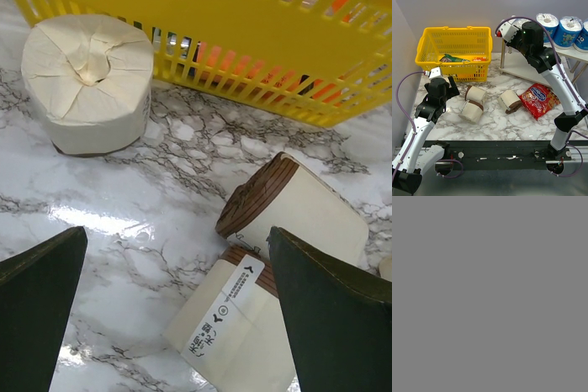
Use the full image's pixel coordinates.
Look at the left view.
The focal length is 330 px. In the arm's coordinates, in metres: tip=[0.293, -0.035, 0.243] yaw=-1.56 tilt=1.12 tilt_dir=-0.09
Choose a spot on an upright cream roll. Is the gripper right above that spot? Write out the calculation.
Upright cream roll: at (87, 81)
Going straight down, the gripper lands at: (144, 259)
Error right in the picture ~ -0.059 m
Error up in the picture ~ 0.147 m
Picture right, in the arm's axes = (cos(yaw), sin(yaw)) = (cos(-1.56), sin(-1.56)) = (0.011, -1.000)
Picture up, in the arm's axes = (-sin(yaw), cos(yaw)) = (1.000, 0.011)
Move = error right * picture right + error up * picture up = -0.059 * (0.011, -1.000) + 0.147 * (1.000, 0.011) = (0.146, 0.061) m
Goal = tip + move = (0.293, -0.035) + (0.146, 0.061) = (0.439, 0.026) m
Length of the move = sqrt(0.146**2 + 0.061**2) = 0.158 m
Lined up (within 0.02 m)? 0.158 >= 0.02, so no
